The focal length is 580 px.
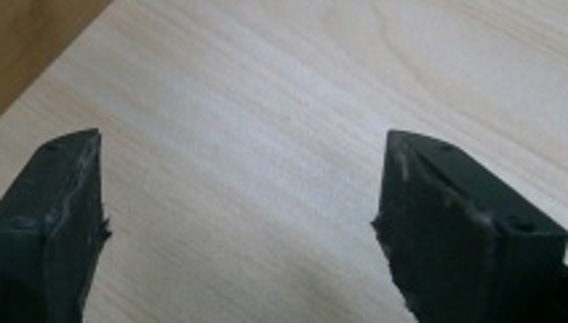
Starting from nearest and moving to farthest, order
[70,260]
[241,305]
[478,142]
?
[70,260], [241,305], [478,142]

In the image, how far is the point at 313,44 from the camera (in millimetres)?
151

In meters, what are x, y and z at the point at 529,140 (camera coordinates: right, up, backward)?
(0.057, 0.005, -0.147)

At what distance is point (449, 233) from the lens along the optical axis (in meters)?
0.08

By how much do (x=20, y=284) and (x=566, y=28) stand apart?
152 mm

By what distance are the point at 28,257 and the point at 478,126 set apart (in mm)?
114

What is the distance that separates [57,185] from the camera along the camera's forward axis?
74mm

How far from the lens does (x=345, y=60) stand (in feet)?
0.49

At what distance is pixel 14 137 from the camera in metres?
0.13

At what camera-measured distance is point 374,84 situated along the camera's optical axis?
0.15 m

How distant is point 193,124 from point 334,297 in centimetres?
5.0

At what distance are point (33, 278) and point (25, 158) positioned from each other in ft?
0.23

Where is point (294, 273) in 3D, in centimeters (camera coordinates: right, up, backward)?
(0.2, -2.3, -12.6)

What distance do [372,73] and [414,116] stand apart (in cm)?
1.5

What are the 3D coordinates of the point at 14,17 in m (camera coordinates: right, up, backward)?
(-0.058, 0.031, -0.116)

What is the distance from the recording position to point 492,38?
0.16 meters

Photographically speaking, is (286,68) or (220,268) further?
(286,68)

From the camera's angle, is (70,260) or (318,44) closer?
(70,260)

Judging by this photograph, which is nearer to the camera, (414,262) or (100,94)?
(414,262)

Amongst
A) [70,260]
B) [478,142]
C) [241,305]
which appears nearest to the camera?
[70,260]

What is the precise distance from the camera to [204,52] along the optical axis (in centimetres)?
14.6

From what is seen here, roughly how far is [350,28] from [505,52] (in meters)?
0.04

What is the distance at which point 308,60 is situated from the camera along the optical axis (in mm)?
149
